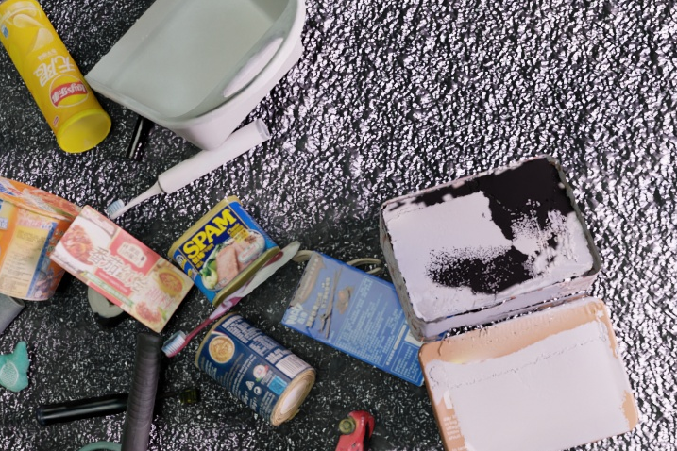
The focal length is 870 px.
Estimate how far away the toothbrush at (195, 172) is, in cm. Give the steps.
Edge pixels: (107, 216), (266, 127)
Real span across the view: about 21.6 cm
Span in pixels = sqrt((266 - 107)^2 + (216 - 127)^2) = 182 px
Depth = focal length * real span / span in pixels = 870 * 21.6 / 182 = 103.3 cm
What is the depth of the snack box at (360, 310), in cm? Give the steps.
Edge pixels: (283, 314), (423, 376)
Real span across the view: about 15.7 cm
Span in pixels = sqrt((423 - 283)^2 + (376 - 314)^2) = 153 px
Depth = focal length * real span / span in pixels = 870 * 15.7 / 153 = 89.3 cm
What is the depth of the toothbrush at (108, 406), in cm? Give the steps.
Edge pixels: (35, 416), (200, 392)
Real span across the view: about 19.6 cm
Span in pixels = sqrt((200 - 35)^2 + (416 - 392)^2) = 167 px
Depth = focal length * real span / span in pixels = 870 * 19.6 / 167 = 102.1 cm
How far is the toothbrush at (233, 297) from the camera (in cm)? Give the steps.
Edge pixels: (164, 352), (296, 242)
Real span across the view: about 18.5 cm
Span in pixels = sqrt((296 - 164)^2 + (352 - 242)^2) = 172 px
Depth = focal length * real span / span in pixels = 870 * 18.5 / 172 = 93.6 cm
